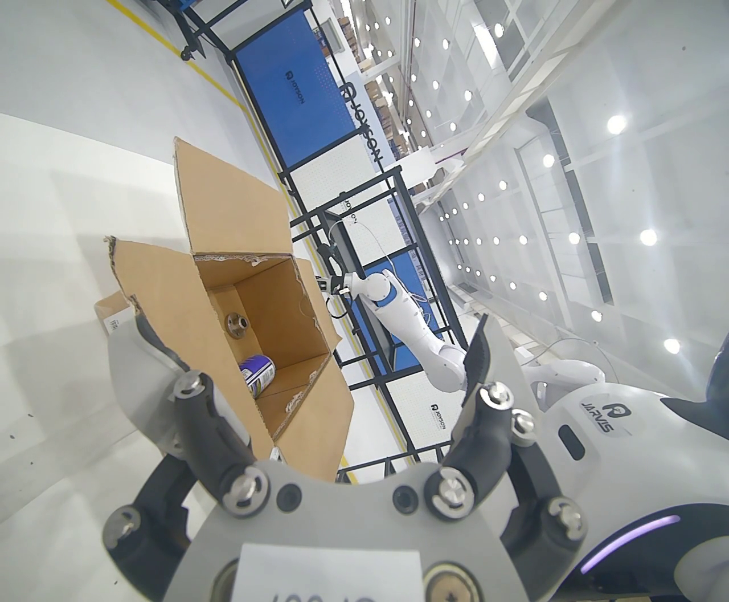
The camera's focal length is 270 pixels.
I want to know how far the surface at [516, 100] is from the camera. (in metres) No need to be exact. 3.9m
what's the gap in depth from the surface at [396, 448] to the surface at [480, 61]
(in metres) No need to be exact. 0.6m
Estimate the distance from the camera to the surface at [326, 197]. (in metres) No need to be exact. 3.2m
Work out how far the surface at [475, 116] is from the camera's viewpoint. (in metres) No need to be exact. 4.6m
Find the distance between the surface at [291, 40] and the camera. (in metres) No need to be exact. 2.9m
